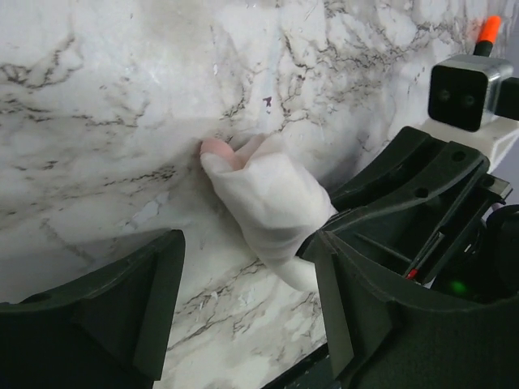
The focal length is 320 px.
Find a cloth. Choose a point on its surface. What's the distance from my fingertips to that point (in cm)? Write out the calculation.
Where the fingertips would meet: pixel (247, 238), depth ≈ 14.9 cm
Cloth: pixel (278, 204), depth ≈ 15.7 cm
Forward = object depth - fingertip depth = 15.7 - 14.9 = 0.8 cm
Right of the fingertips ≈ 1.5 cm
Down from the fingertips ≈ -1.6 cm
Total distance = sqrt(forward^2 + right^2 + down^2) = sqrt(0.8^2 + 1.5^2 + (-1.6)^2) = 2.3 cm
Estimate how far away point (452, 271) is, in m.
0.267
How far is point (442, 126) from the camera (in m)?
0.227
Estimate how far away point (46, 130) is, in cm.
10.5
